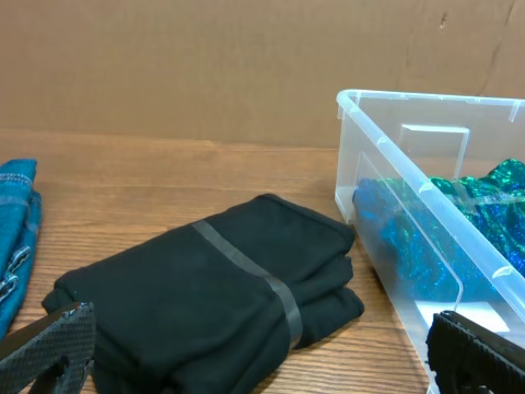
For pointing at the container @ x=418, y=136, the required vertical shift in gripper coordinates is down.
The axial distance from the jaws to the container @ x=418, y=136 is 14.6 inches.
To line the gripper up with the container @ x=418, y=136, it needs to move 7.7 inches right.
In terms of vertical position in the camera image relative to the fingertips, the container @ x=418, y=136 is further up.
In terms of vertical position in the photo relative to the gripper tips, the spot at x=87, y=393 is further down.
